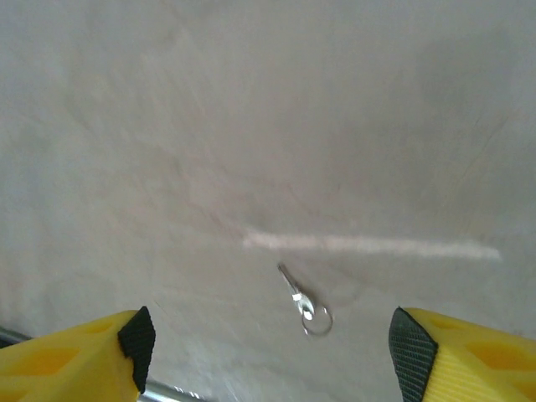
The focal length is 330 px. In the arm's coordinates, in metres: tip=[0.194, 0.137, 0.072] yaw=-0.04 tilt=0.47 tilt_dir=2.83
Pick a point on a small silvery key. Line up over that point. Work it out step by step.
Small silvery key: at (299, 299)
Going straight down, the gripper lands at: (333, 234)
Error right in the picture ~ -0.015 m
Error up in the picture ~ -0.041 m
Picture right, in the arm's axes = (cos(yaw), sin(yaw)) = (cos(-0.04), sin(-0.04)) = (0.999, -0.040)
Picture up, in the arm's axes = (-sin(yaw), cos(yaw)) = (0.040, 0.999)
Move = error right * picture right + error up * picture up = -0.015 * (0.999, -0.040) + (-0.041) * (0.040, 0.999) = (-0.017, -0.040) m
Target = tip + move = (0.194, 0.137) + (-0.017, -0.040) = (0.177, 0.097) m
Length of the move = sqrt((-0.017)**2 + (-0.040)**2) = 0.043 m
Lined up already (within 0.02 m)? 0.043 >= 0.02, so no
